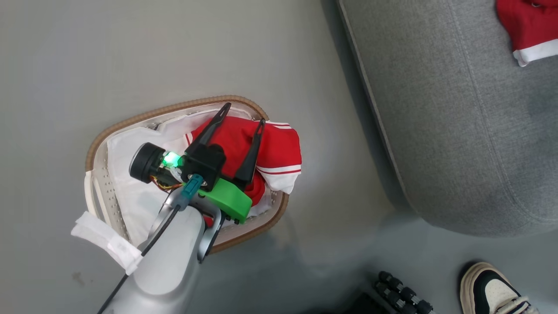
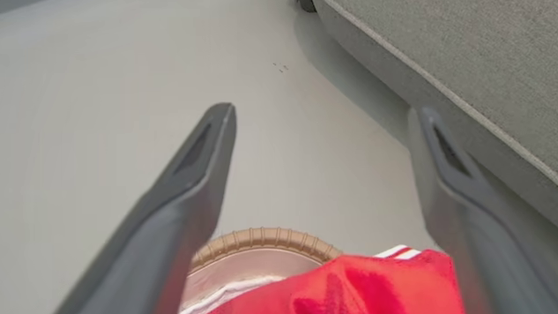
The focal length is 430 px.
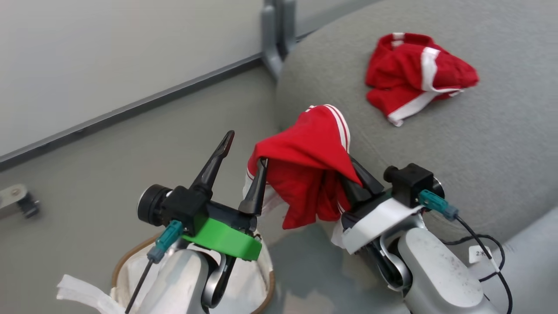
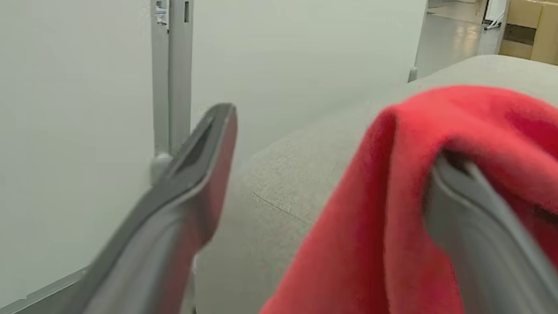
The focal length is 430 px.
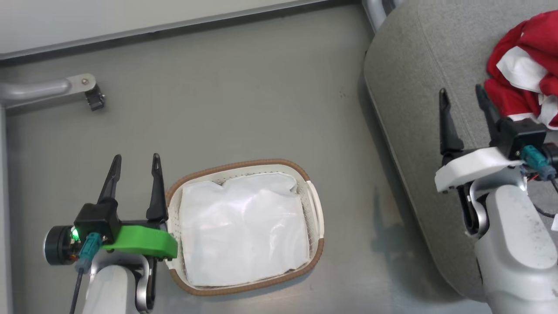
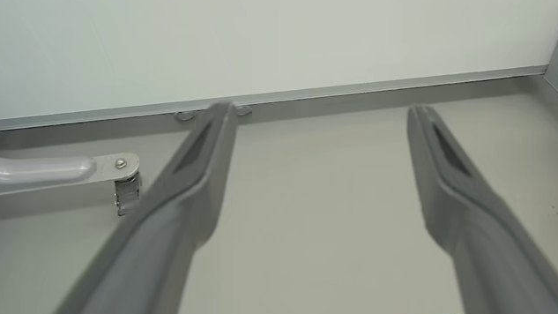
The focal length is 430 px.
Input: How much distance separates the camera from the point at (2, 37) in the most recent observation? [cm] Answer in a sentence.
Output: By my estimate, the point at (2, 37) in the most recent observation is 56.6 cm from the camera.
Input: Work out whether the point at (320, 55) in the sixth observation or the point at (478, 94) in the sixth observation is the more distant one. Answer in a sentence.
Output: Of the point at (320, 55) in the sixth observation and the point at (478, 94) in the sixth observation, the one sitting further away is the point at (478, 94) in the sixth observation.
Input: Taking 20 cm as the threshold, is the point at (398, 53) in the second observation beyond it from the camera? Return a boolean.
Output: true
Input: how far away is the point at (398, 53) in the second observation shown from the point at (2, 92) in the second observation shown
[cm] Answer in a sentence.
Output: A straight line from the point at (2, 92) in the second observation shown to the point at (398, 53) in the second observation shown would be 41.3 cm long.
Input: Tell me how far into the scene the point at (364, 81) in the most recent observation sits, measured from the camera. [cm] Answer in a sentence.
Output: By my estimate, the point at (364, 81) in the most recent observation is 70.2 cm from the camera.
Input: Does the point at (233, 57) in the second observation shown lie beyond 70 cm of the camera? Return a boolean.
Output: false
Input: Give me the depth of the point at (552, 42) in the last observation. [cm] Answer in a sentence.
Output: The scene depth at the point at (552, 42) in the last observation is 69.8 cm.
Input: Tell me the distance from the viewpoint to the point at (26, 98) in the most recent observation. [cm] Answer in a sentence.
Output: From where the picture was taken, the point at (26, 98) in the most recent observation is about 64.0 cm away.
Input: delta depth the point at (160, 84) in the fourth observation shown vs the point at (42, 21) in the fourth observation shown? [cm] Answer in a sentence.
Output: Subtracting the depth of the point at (42, 21) in the fourth observation shown from that of the point at (160, 84) in the fourth observation shown gives 17.8 cm.
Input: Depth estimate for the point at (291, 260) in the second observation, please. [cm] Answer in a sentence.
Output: The scene depth at the point at (291, 260) in the second observation is 26.7 cm.
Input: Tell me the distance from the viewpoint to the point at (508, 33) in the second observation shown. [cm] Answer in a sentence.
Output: The estimated depth of the point at (508, 33) in the second observation shown from the camera is 30.8 cm.
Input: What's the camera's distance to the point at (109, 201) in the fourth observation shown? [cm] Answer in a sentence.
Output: In camera coordinates, the point at (109, 201) in the fourth observation shown has a depth of 74.1 cm.
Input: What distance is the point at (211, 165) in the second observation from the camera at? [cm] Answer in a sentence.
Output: Measured from the camera, the point at (211, 165) in the second observation is 9.1 cm away.
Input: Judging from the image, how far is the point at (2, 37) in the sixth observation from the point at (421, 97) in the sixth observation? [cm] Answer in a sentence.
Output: The direct distance between the point at (2, 37) in the sixth observation and the point at (421, 97) in the sixth observation works out to 67.3 cm.
